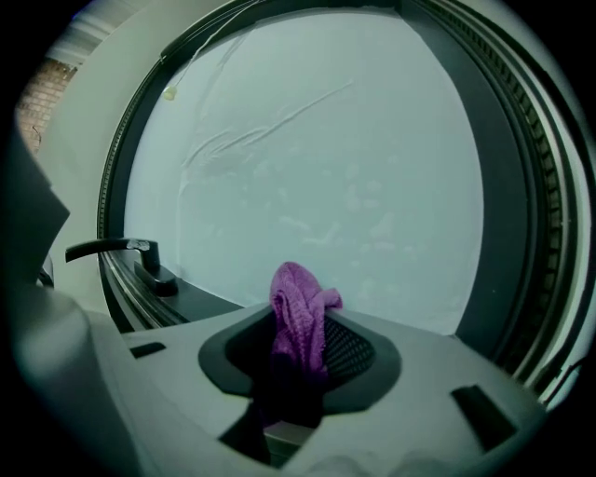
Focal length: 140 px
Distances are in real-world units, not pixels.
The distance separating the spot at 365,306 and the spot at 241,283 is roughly 0.131 m.
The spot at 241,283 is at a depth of 0.147 m.
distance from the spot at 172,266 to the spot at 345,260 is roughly 0.255 m
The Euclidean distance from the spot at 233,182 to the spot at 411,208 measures 0.181 m.
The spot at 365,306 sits 0.116 m from the camera.
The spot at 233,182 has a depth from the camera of 0.145 m.
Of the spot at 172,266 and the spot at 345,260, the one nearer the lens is the spot at 345,260.
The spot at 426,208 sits 0.098 m from the camera.
